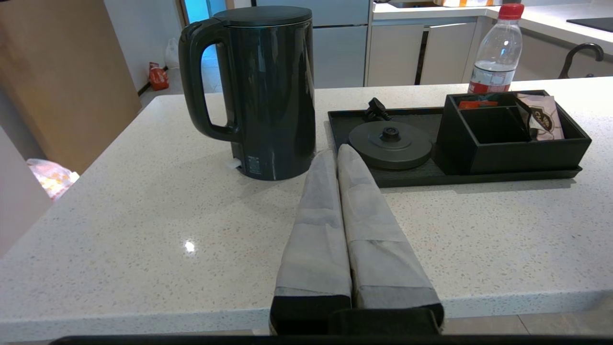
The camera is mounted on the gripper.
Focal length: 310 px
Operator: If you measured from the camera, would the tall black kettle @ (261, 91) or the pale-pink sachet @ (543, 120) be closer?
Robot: the tall black kettle
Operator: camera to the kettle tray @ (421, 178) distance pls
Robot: approximately 45.7 centimeters
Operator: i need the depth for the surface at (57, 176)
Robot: approximately 166.6 centimeters
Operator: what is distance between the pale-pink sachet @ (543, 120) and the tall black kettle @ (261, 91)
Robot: approximately 43.0 centimeters
